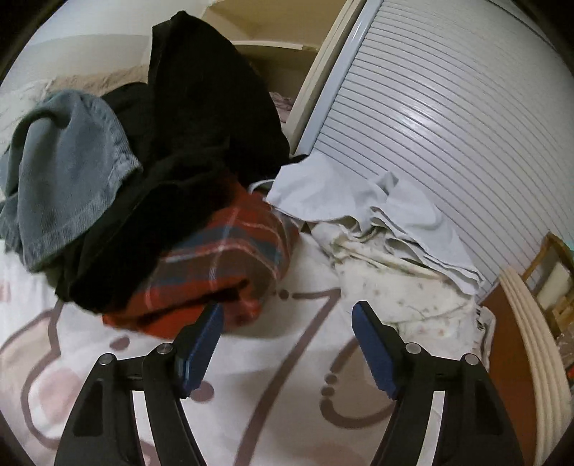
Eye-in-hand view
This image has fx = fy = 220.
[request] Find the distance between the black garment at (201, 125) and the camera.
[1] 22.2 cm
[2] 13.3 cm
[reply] [1] 22.2 cm
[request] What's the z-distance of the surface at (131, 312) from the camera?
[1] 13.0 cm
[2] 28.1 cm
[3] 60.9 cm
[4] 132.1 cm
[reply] [1] 13.0 cm
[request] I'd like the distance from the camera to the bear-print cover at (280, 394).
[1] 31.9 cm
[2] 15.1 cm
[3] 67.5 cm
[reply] [2] 15.1 cm
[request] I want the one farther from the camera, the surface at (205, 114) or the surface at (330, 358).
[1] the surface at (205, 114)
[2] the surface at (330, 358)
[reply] [1] the surface at (205, 114)
